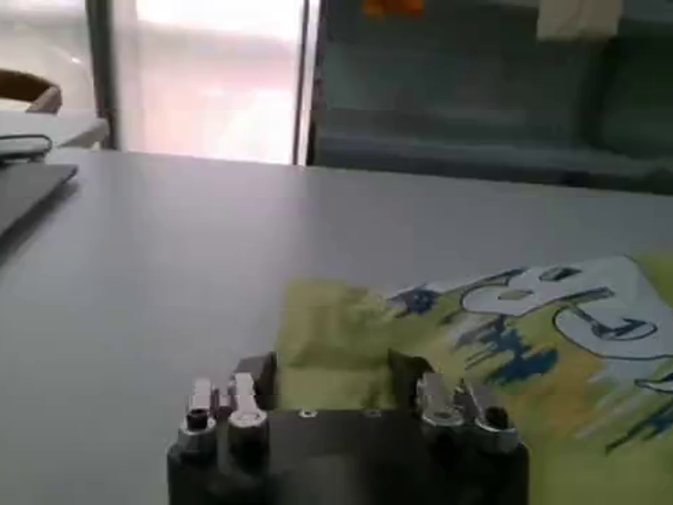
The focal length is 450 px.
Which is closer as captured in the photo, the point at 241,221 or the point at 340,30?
the point at 241,221

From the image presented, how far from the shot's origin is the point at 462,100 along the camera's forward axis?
1472mm

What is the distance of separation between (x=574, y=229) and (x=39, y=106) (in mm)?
1258

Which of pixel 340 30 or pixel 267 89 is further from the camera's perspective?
pixel 267 89

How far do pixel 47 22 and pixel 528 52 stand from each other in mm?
1577

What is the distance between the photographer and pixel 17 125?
1.987 ft

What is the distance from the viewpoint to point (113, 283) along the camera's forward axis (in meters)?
0.28

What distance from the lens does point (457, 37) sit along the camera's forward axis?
1387 mm

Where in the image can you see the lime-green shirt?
(510, 343)

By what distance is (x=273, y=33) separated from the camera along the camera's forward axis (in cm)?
151.5

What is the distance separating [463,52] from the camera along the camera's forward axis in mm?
1409

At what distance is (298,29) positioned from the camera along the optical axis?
1512mm

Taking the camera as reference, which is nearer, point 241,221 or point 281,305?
point 281,305

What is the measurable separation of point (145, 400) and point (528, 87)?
1570mm

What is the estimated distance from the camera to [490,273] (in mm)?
360

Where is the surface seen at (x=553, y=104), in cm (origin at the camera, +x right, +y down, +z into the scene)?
(69.7, -47.6, 151.2)

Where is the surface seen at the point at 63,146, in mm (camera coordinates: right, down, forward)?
(-354, -138, 561)

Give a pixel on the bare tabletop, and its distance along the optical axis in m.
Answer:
[87,275], 0.283 m

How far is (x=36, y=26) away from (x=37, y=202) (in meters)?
1.55
